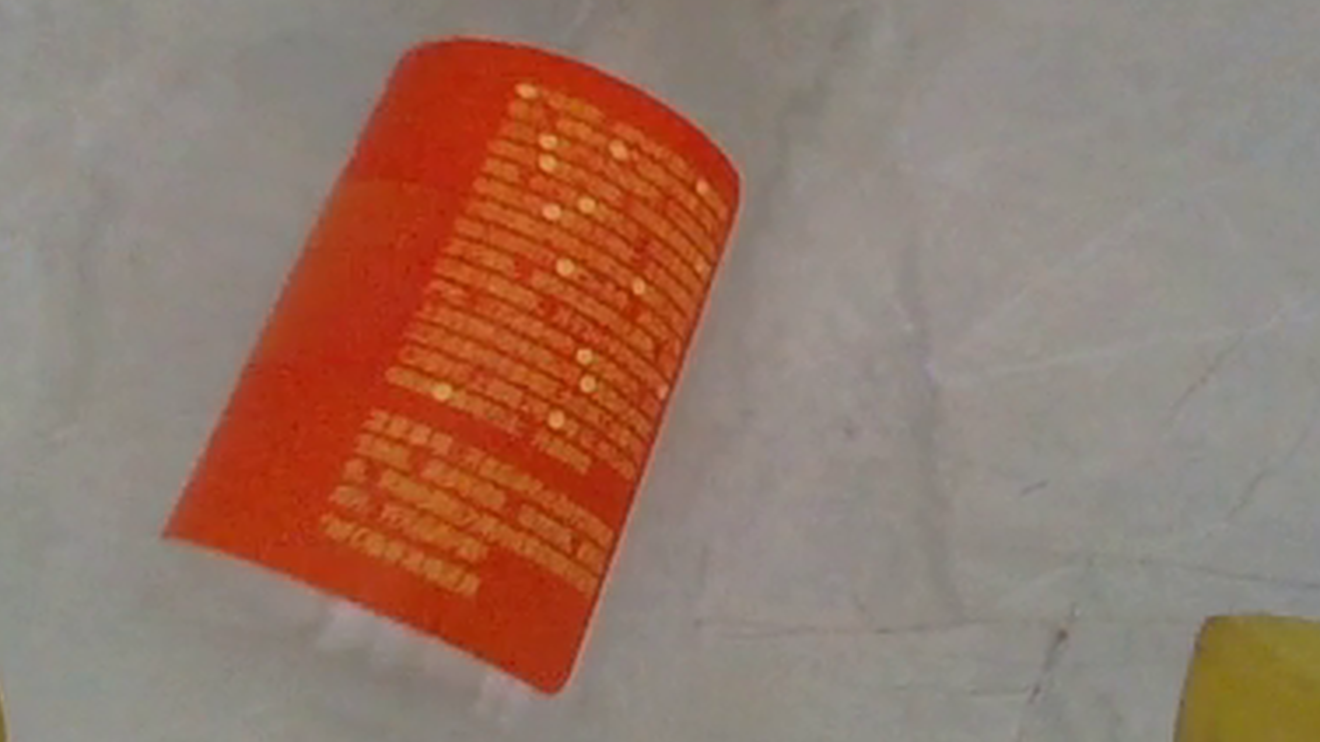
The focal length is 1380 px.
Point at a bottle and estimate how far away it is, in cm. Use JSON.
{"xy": [477, 358], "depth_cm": 16.7}
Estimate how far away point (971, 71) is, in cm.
25.0
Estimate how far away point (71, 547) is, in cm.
21.7
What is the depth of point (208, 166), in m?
0.24
